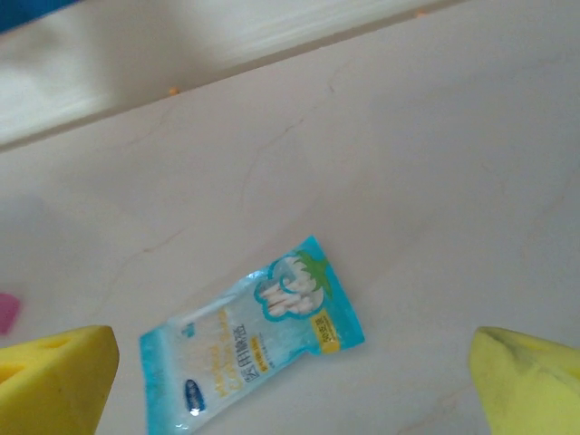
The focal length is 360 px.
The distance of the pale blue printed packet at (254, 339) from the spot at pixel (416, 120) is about nine inches.
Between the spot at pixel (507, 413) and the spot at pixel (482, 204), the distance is eight inches.
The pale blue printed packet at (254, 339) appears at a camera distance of ten inches.
